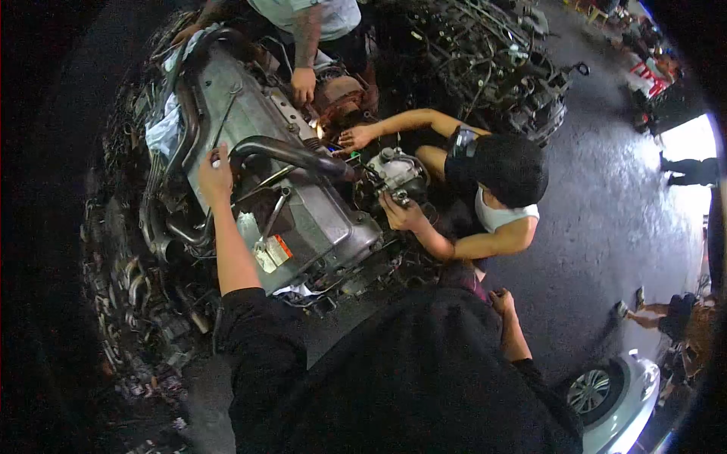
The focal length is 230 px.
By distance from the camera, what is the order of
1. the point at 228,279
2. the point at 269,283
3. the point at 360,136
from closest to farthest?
the point at 228,279
the point at 269,283
the point at 360,136

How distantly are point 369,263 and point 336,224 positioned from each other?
481 mm

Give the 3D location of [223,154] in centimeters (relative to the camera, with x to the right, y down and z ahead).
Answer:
(-31.3, -17.8, 39.6)

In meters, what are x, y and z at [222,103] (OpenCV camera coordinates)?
(-0.408, -0.371, 0.459)

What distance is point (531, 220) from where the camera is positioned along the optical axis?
0.60 meters

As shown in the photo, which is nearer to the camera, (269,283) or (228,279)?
(228,279)

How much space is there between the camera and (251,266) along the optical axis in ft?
1.32

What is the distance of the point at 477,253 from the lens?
0.73 meters

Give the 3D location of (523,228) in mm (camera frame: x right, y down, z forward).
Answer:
(479, -33, 620)

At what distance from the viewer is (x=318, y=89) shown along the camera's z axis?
731 millimetres

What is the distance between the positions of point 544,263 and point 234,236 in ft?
5.51

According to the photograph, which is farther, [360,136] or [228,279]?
[360,136]

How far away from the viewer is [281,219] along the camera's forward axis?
1.608ft

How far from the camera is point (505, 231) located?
0.67 metres

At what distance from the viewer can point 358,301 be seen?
1.04 metres

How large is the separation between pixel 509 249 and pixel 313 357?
115.0 cm

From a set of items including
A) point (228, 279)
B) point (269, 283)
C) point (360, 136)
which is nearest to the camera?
point (228, 279)

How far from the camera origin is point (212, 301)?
92.4 cm

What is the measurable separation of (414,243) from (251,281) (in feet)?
2.17

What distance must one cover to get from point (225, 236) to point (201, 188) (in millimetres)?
192

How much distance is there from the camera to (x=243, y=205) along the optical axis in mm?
502

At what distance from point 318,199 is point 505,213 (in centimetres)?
55.6
